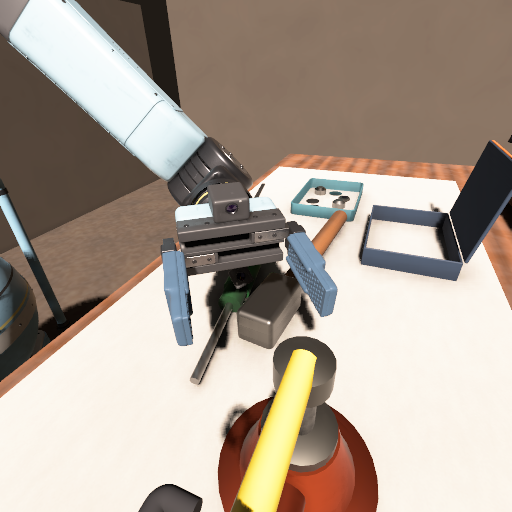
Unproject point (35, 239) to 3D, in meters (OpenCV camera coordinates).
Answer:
(-1.674, -0.125, 2.348)

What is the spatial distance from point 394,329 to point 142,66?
3.56 meters

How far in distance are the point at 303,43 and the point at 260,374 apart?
2644 millimetres

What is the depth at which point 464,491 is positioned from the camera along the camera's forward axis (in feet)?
0.73

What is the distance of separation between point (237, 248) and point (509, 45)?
260.5 centimetres

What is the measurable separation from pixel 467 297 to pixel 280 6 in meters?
2.62

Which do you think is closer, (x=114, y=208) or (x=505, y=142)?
(x=505, y=142)

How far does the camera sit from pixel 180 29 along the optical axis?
258.3 cm

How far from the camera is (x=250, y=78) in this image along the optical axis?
2.56 metres

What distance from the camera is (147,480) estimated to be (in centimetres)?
23.3

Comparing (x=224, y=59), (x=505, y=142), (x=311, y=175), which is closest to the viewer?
(x=311, y=175)

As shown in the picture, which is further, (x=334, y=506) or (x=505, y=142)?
(x=505, y=142)

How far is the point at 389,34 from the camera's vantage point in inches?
82.39

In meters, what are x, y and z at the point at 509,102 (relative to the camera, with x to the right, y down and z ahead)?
(1.666, -1.009, 2.033)

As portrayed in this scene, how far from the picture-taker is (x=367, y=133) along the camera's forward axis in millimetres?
2437

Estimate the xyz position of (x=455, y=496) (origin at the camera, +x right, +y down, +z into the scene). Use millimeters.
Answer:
(141, 171, 219)

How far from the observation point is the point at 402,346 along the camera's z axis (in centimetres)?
33.7

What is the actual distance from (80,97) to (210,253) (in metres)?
0.22

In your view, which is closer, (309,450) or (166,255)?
(309,450)

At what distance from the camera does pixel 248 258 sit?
291 millimetres

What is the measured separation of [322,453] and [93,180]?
307.3cm

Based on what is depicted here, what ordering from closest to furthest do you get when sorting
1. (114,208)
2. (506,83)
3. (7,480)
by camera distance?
(7,480) < (506,83) < (114,208)

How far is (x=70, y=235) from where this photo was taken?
2.39m
